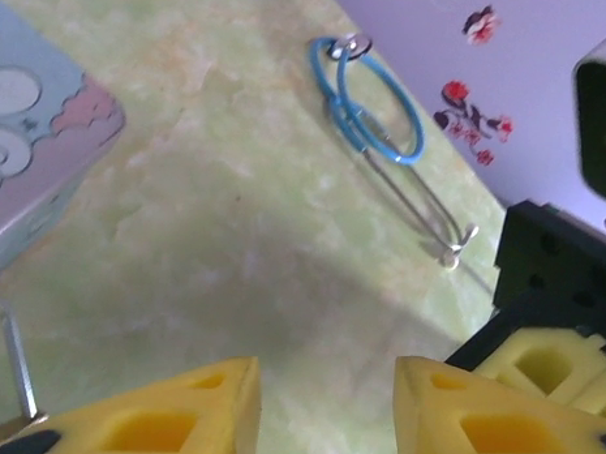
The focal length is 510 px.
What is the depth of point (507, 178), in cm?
66.4
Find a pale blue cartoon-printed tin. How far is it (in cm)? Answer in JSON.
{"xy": [5, 120], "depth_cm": 17.3}
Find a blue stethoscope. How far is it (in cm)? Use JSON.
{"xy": [360, 127], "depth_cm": 45.2}
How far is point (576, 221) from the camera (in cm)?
14.7
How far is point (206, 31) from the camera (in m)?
0.41
